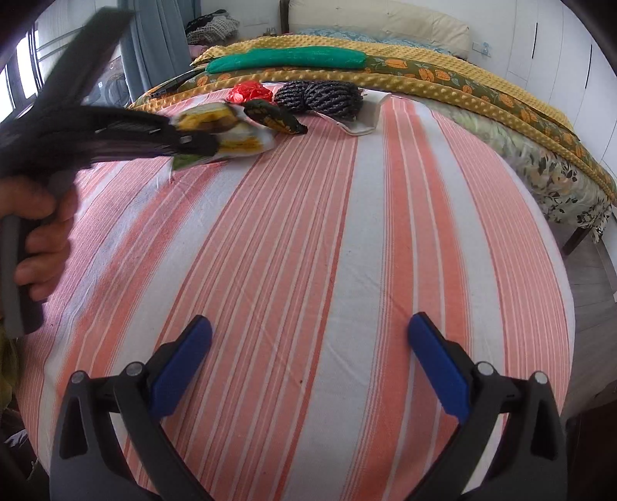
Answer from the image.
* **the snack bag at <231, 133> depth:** 6.9 inches
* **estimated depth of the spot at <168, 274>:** 5.1 inches
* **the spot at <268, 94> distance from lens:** 10.1 inches
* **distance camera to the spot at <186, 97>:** 15.5 inches
